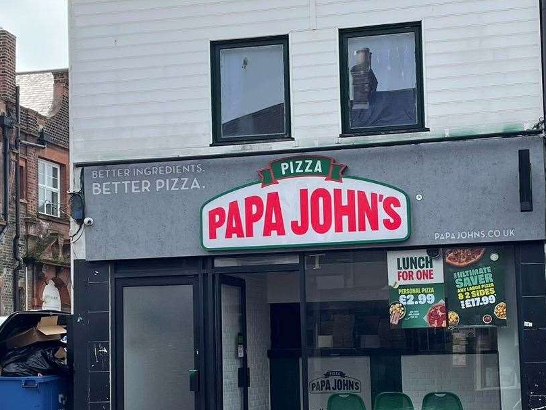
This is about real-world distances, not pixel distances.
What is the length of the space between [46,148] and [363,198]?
20348 millimetres

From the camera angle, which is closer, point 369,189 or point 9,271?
point 369,189

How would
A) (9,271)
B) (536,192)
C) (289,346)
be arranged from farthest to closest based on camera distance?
(9,271)
(289,346)
(536,192)

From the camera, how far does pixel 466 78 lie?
11078 millimetres

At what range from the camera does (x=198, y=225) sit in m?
11.6

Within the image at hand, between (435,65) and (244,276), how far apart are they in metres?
3.62

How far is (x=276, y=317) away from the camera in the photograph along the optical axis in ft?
43.4

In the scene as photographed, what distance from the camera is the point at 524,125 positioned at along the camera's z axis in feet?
35.4

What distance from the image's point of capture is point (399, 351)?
36.7 feet

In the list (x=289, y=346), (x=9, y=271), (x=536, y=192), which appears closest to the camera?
(x=536, y=192)

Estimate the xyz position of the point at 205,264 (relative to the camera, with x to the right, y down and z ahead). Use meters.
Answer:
(-0.82, 0.73, 11.67)

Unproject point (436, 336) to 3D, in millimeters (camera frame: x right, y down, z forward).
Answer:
(1914, 1541, 11074)

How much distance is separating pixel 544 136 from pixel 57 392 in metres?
6.56

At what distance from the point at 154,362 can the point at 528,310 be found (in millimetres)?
4538

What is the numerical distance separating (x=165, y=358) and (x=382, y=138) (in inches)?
148

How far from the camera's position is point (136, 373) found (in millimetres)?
11751

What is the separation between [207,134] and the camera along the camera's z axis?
11835 mm

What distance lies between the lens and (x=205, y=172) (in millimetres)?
11670

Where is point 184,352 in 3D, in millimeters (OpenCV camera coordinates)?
(-1081, 1801, 11652)

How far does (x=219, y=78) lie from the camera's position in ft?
39.3

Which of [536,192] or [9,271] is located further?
[9,271]

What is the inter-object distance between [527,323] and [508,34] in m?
3.32
